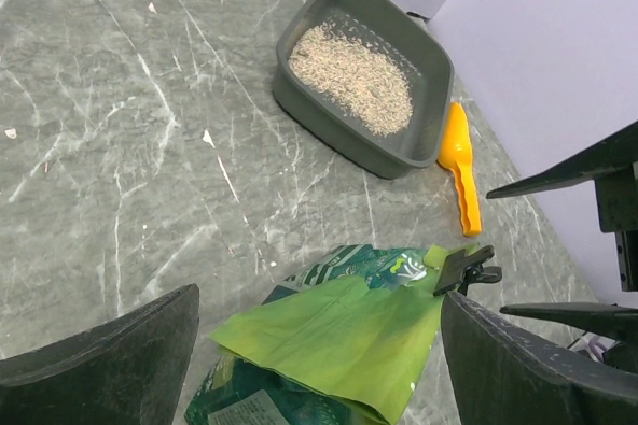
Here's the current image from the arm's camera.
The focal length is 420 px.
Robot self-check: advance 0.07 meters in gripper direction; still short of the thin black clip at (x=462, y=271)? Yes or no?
yes
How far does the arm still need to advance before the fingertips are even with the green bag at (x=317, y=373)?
0.005 meters or so.
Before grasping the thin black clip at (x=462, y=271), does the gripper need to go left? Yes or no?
no
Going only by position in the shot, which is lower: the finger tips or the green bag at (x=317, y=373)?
In the shot, the green bag at (x=317, y=373) appears lower than the finger tips.
